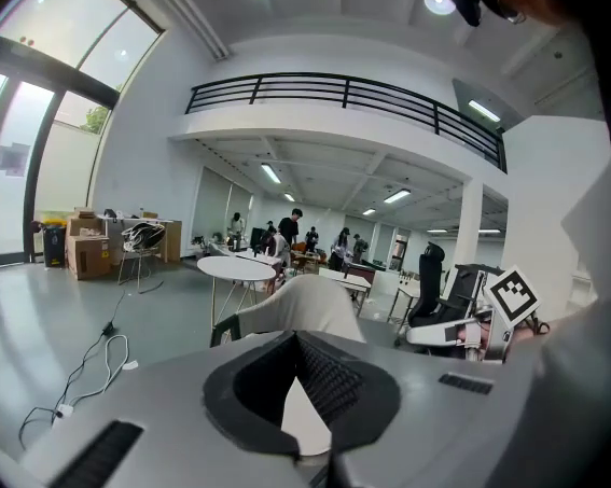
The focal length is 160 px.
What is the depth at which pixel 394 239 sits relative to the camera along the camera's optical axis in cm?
505.6

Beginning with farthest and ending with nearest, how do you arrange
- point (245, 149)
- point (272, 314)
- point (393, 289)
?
point (393, 289)
point (245, 149)
point (272, 314)

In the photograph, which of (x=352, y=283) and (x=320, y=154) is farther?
(x=320, y=154)

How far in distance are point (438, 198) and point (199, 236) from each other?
20.607 feet

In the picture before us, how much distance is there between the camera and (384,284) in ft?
15.054

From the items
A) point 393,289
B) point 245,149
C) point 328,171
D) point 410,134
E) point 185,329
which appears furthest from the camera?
point 393,289

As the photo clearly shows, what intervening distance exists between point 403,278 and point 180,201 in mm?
6320

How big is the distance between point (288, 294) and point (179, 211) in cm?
381.1

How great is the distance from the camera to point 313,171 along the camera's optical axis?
4.053 m

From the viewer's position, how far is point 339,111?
1901 millimetres

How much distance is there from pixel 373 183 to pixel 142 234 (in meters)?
4.538

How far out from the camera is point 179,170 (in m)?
2.790

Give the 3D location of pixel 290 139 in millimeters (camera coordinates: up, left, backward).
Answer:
(1923, 250, -2711)

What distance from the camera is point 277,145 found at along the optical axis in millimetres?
2955

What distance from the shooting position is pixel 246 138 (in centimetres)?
282.0

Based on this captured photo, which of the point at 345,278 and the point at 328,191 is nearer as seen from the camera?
the point at 345,278

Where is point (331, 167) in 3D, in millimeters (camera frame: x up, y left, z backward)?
(1595, -550, -3237)

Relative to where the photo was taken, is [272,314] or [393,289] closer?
[272,314]

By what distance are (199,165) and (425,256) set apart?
4.640 metres

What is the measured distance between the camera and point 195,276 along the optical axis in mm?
2237

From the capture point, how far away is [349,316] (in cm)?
56.7

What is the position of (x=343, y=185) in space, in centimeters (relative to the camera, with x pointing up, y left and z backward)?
(171.5, -111.8, -464.9)

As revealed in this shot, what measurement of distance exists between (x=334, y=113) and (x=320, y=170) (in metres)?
1.978
